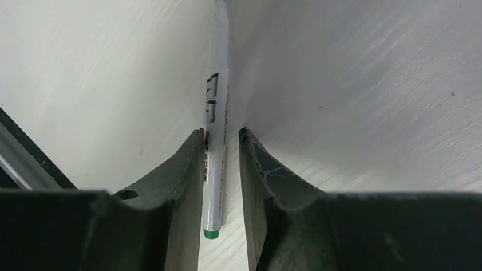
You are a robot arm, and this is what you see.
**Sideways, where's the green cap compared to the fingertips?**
Around 0.7 cm to the left.

